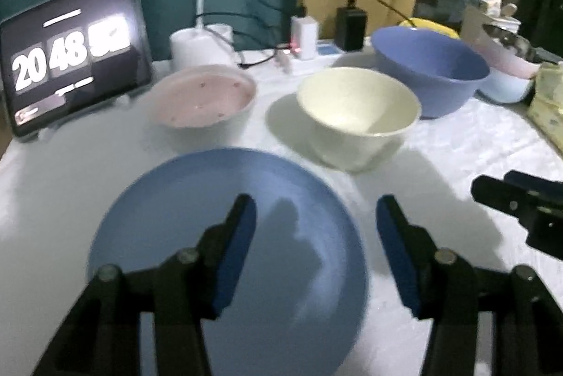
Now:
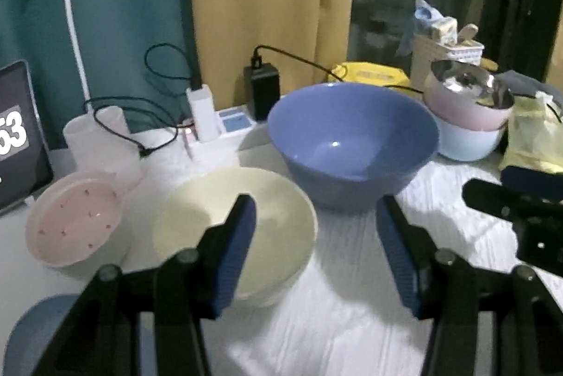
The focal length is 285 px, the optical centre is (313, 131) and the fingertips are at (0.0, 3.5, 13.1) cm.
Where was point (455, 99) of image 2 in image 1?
[500, 51]
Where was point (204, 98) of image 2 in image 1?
[311, 24]
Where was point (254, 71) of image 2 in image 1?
[348, 10]
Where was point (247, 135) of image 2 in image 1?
[337, 60]
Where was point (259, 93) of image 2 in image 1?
[350, 28]
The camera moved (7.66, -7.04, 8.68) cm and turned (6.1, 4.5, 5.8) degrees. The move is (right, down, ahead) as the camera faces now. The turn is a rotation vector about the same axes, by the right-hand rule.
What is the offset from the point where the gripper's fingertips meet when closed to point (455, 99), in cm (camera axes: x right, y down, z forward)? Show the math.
Same point in image 1: (500, 51)
Lens distortion: too large to triangulate
Estimated depth ≈ 27.8 cm
Right of the camera ≈ 15.2 cm
Down from the camera ≈ -3.4 cm
Offset = (right, down, depth) − fingertips = (15.2, -3.4, 27.8) − (0.0, 3.5, 13.1) = (15.2, -6.9, 14.7) cm
Between the fingers? no
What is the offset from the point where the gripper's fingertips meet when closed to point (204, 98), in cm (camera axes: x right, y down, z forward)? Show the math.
Same point in image 1: (311, 24)
Lens distortion: too large to triangulate
Estimated depth ≈ 30.6 cm
Right of the camera ≈ -12.4 cm
Down from the camera ≈ -3.7 cm
Offset = (right, down, depth) − fingertips = (-12.4, -3.7, 30.6) − (0.0, 3.5, 13.1) = (-12.4, -7.2, 17.5) cm
Between the fingers? no
